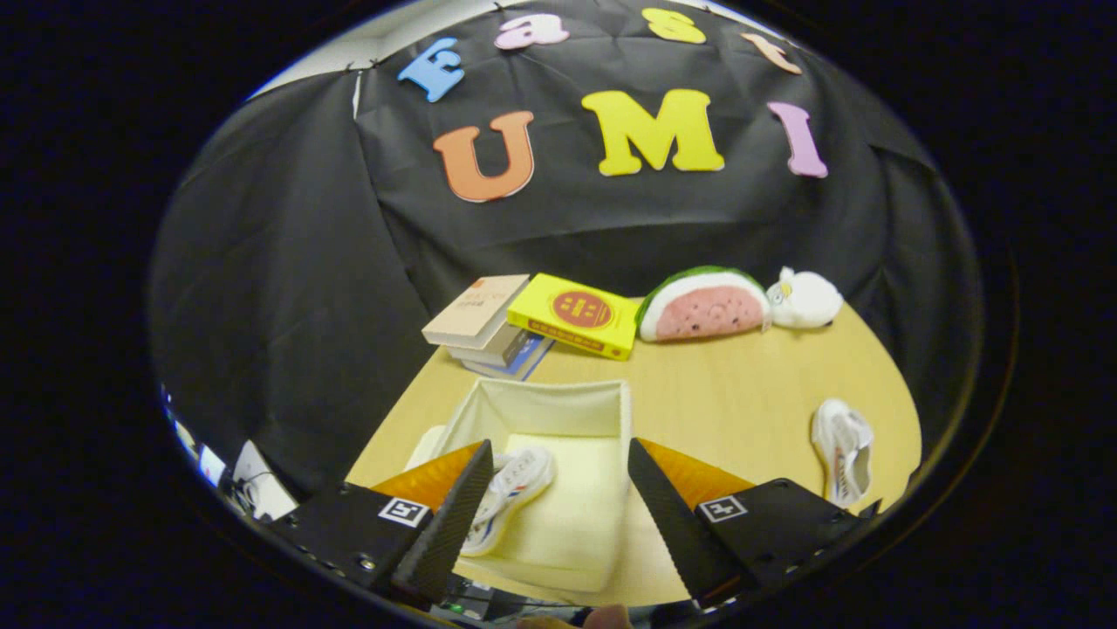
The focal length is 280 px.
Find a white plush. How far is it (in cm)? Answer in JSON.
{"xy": [805, 298], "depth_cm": 45.4}
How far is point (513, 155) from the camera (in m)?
0.658
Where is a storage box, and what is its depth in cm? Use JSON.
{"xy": [576, 416], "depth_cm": 35.1}
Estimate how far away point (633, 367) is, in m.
0.548
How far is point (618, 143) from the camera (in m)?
0.603
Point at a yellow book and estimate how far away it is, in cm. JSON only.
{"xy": [560, 308], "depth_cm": 59.1}
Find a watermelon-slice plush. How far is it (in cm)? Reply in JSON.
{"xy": [708, 302], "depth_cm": 51.5}
